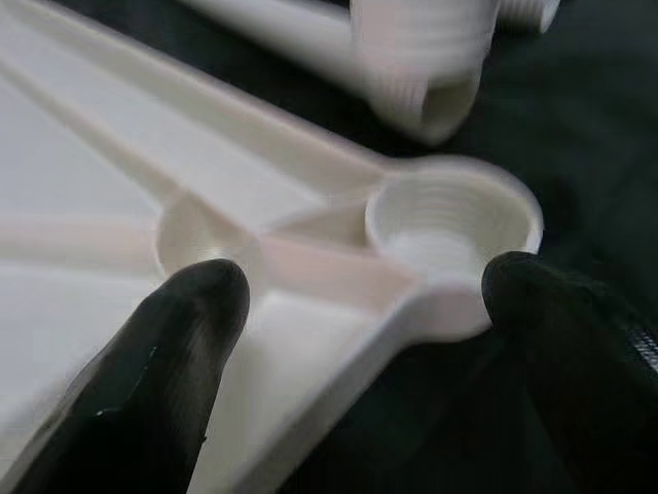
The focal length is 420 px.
Let me know whether the socket at x=452, y=221 is farther from the camera than 350 mm. True or false? -> false
Calculate the distance from the socket at x=452, y=221 to point x=227, y=135. Give it in millimetres. -> roughly 113 mm
Would you say point x=531, y=219 or point x=414, y=411 is farther from the camera? -> point x=531, y=219
What is the range offset of point x=123, y=79 behind point x=408, y=202? Give it in millimetres. -> roughly 86 mm
Work out how far point x=328, y=336 is from the camera's viewpoint. Give it in millimetres. -> roughly 117 mm
